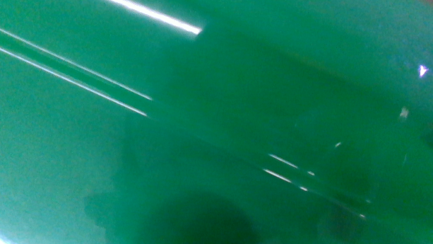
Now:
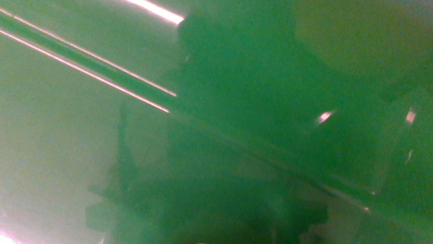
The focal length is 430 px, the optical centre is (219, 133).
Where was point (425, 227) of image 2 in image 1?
[418, 233]
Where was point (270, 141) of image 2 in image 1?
[269, 151]
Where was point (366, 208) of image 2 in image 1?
[362, 215]
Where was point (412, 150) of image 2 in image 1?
[405, 160]
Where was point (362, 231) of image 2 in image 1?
[357, 237]
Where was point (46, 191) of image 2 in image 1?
[54, 200]
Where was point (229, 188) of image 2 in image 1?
[230, 197]
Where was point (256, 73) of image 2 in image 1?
[255, 86]
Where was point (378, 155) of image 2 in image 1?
[372, 165]
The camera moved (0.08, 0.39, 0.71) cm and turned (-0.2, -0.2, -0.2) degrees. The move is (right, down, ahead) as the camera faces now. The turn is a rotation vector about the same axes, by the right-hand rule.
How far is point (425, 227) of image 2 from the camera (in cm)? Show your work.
Same point in image 1: (418, 233)
Lens distortion: small
Corrected for the turn = (418, 233) rotated by (0.2, 0.2, 0.2) degrees = (419, 232)
Shift in x = 419 − 425 = -6 px, too small to triangulate
Depth by eye ≈ 16.7 cm
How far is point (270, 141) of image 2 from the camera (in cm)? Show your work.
Same point in image 1: (269, 151)
Lens distortion: small
Corrected for the turn = (269, 151) rotated by (0.2, 0.2, 0.2) degrees = (270, 150)
Shift in y = 150 − 141 = 9 px, too small to triangulate
Depth by eye ≈ 16.4 cm
